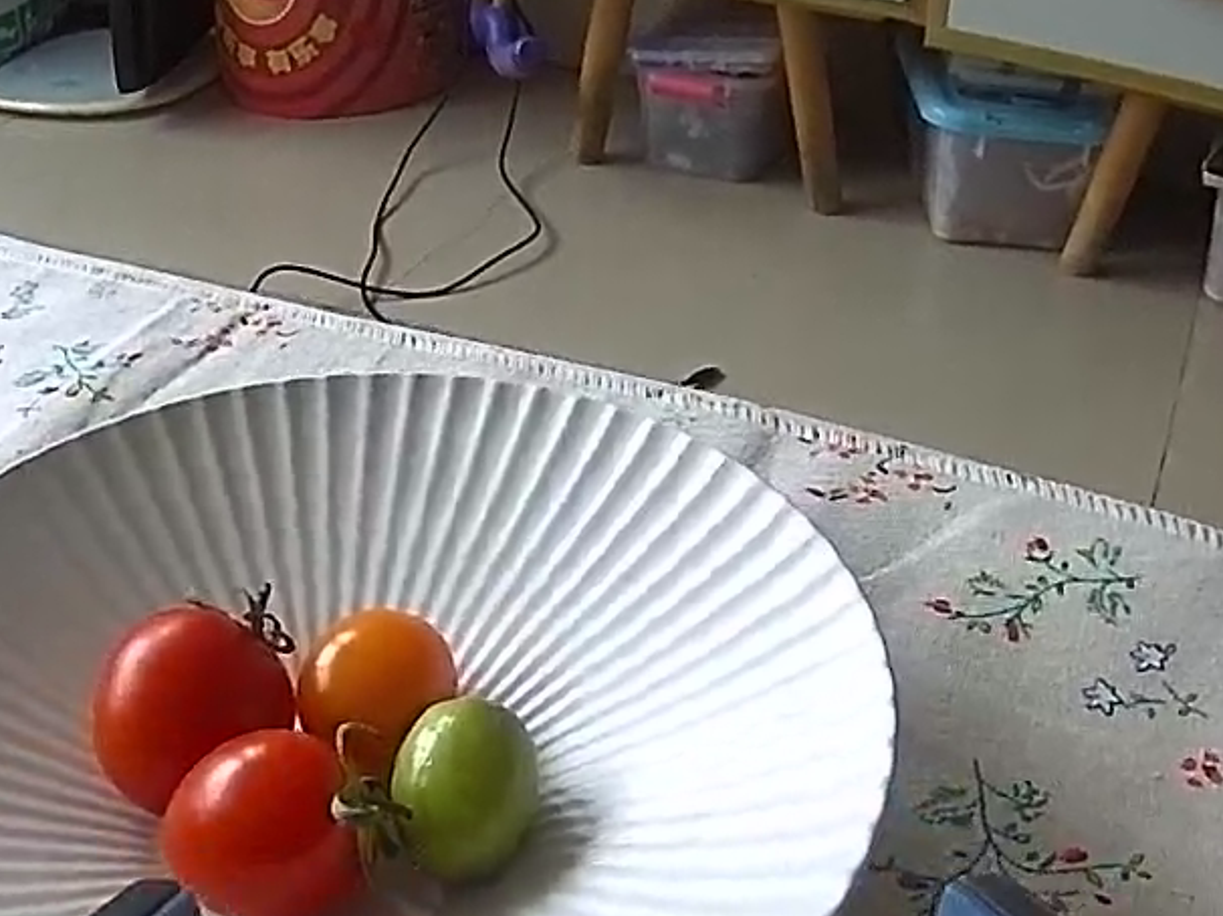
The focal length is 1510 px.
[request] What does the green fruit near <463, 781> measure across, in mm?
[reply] 26 mm.
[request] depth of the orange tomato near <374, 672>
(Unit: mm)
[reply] 284 mm.
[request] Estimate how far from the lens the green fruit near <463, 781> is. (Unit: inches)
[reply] 10.3 in.
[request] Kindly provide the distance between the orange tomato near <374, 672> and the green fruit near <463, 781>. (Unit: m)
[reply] 0.033 m.
